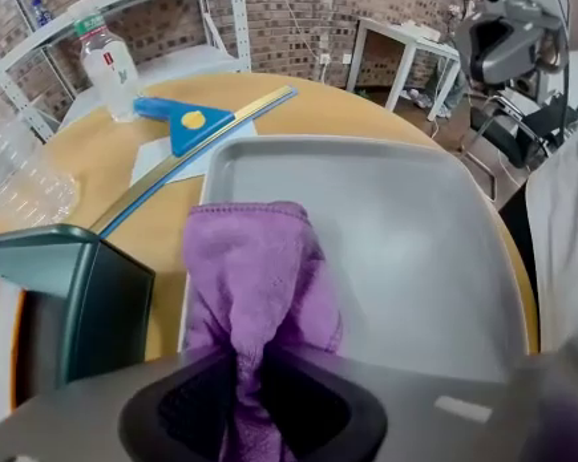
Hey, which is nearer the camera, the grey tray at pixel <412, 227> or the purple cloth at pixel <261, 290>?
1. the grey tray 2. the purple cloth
2
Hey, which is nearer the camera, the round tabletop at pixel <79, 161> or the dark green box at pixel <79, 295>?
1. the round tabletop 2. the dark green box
2
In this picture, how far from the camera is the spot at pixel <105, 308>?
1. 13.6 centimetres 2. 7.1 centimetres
2
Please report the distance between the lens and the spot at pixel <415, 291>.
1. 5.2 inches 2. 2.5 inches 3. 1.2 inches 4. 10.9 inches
1
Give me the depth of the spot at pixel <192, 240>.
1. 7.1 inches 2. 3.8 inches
2
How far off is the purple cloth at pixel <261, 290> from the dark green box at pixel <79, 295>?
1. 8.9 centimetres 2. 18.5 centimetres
1
